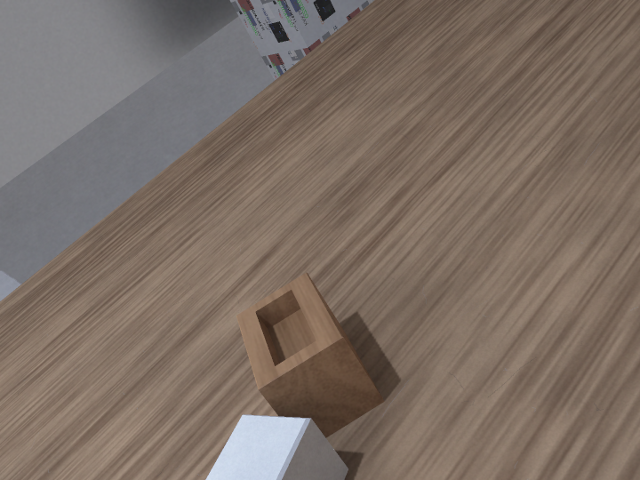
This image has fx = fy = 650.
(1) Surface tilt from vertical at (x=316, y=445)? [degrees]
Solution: About 0 degrees
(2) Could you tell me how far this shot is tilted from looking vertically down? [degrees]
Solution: About 62 degrees
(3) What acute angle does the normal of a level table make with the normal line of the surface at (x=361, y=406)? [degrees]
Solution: About 90 degrees
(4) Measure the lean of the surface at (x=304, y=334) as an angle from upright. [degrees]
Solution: About 90 degrees
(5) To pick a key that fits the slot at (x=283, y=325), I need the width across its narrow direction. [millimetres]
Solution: About 20mm
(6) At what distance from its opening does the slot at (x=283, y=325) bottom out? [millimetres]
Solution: About 12mm
